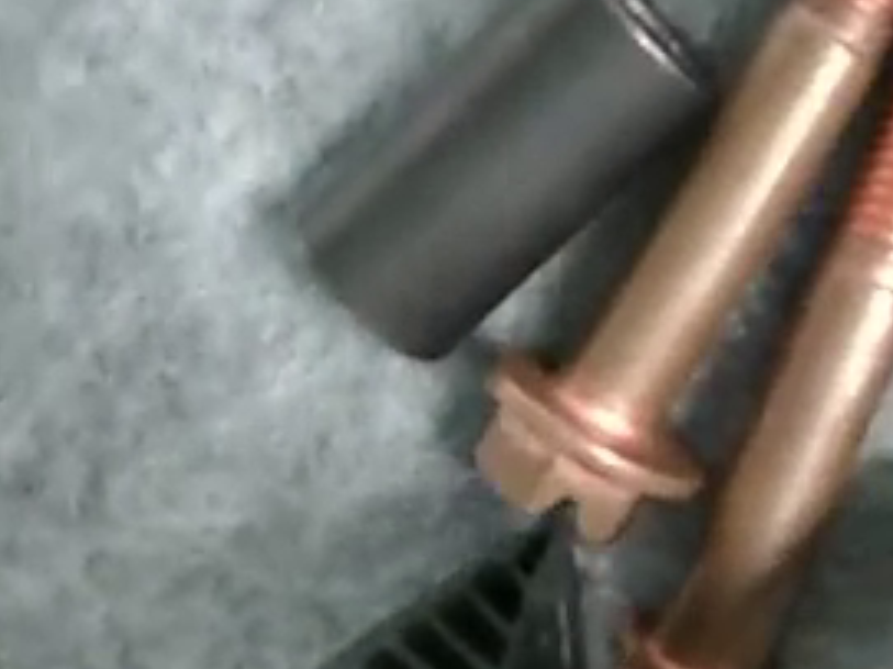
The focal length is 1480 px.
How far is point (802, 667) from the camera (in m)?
0.129
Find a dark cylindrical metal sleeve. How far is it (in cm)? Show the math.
Pixel: (538, 120)
Opposite edges: (343, 302), (655, 9)
Size in pixels = sqrt((655 - 343)**2 + (302 - 9)**2) = 428 px
Physical size ~ 3.5 cm
Distance = focal length * physical size / size in pixels = 1480 * 3.5 / 428 = 12.1 cm
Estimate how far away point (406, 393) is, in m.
0.135
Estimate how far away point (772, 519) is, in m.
0.120
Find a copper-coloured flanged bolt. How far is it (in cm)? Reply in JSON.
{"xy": [581, 439], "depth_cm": 11.8}
